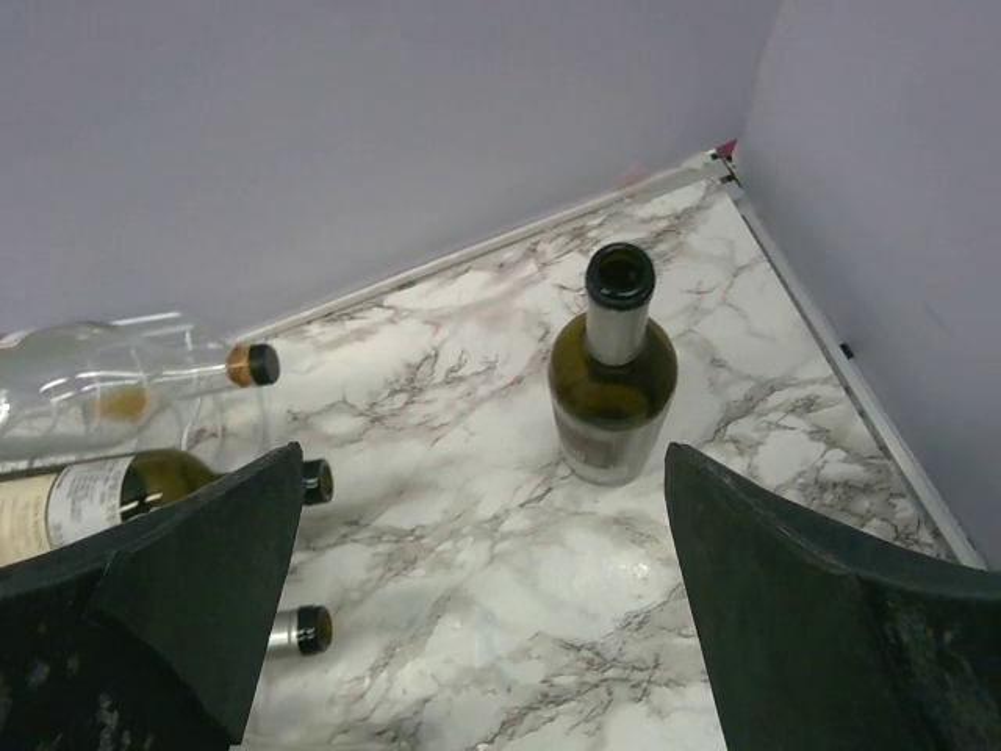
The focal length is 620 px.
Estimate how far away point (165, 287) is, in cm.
51.8
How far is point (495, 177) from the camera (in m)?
0.540
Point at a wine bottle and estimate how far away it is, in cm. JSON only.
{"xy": [613, 360], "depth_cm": 29.8}
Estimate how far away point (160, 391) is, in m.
0.410
